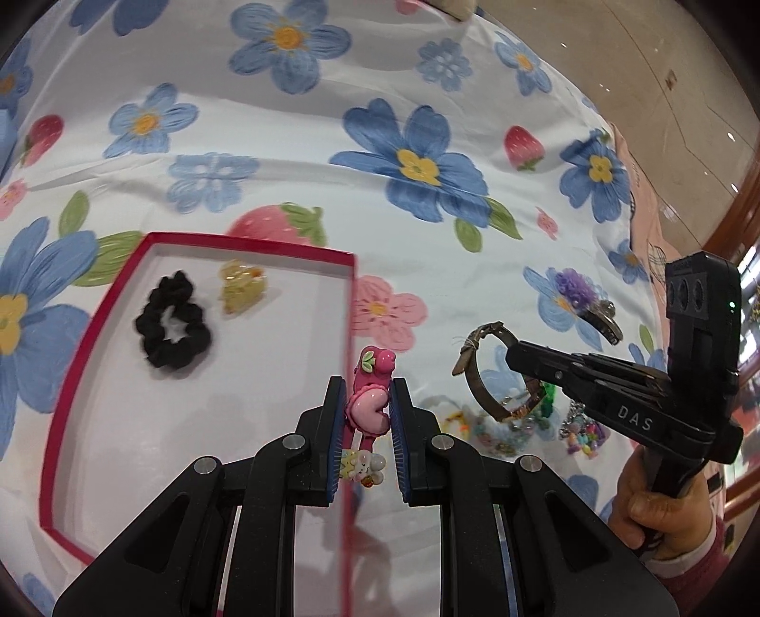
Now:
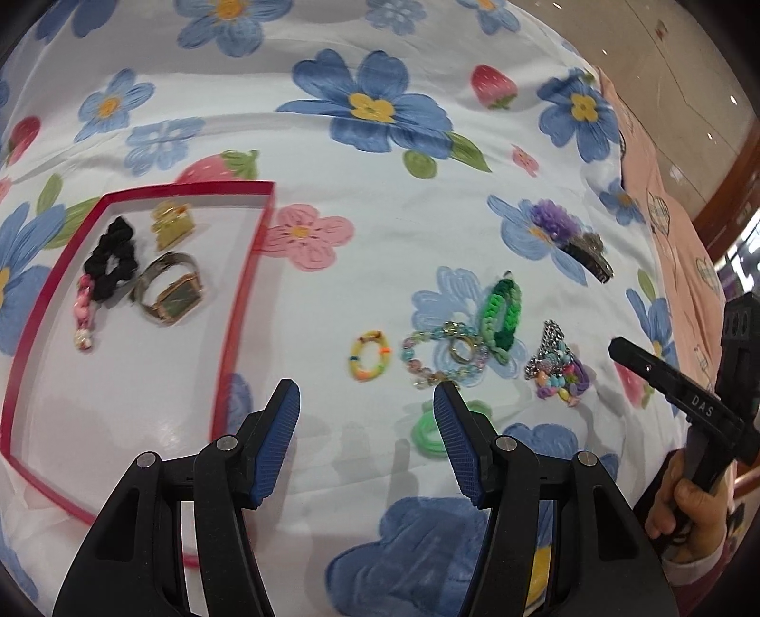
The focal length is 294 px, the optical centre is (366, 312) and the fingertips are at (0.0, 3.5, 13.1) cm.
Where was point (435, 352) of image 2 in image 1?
[498, 424]
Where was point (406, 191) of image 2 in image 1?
[463, 268]
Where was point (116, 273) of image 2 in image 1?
[185, 343]
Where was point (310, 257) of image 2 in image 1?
[393, 338]
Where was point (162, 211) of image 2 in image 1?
[232, 271]
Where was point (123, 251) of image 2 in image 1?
[188, 314]
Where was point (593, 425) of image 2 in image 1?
[607, 471]
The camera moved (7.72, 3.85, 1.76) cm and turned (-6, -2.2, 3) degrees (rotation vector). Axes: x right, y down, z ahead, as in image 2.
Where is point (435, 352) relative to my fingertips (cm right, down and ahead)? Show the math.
Match in image 1: (498, 424)
Lens distortion: too large to triangulate
Depth ≈ 21.0 cm
Right of the camera = (x - centre x) · depth / focal length = (435 - 366) · 21.0 / 294 = 4.9 cm
Down from the camera = (y - centre y) · depth / focal length = (352 - 312) · 21.0 / 294 = 2.9 cm
From the fingertips = (right, down, depth) - fingertips = (4.9, 2.9, 21.0) - (0.0, 3.5, 13.1) = (4.9, -0.6, 7.9) cm
Between the fingers? no
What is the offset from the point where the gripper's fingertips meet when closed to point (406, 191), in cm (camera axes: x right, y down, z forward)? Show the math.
Match in image 1: (463, 268)
Lens distortion: small
With the camera's turn undone = (463, 268) rotated by (6, 2.2, -3) degrees = (475, 230)
Disparity in x = 475 - 406 = 69 px
Pixels from centre = 475 - 366 = 109 px
Depth = (focal length · move right - pixels from centre · move ahead) / disparity = (294 · 7.72 - 109 · 1.76) / 69 = (2269.68 - 191.84) / 69 = 2077.84 / 69 = 30.1 cm
Right of the camera ≈ 4.4 cm
Down from the camera ≈ -13.3 cm
From the fingertips = (right, down, depth) - fingertips = (4.4, -13.3, 30.1) - (0.0, 3.5, 13.1) = (4.4, -16.8, 17.0) cm
Between the fingers? no
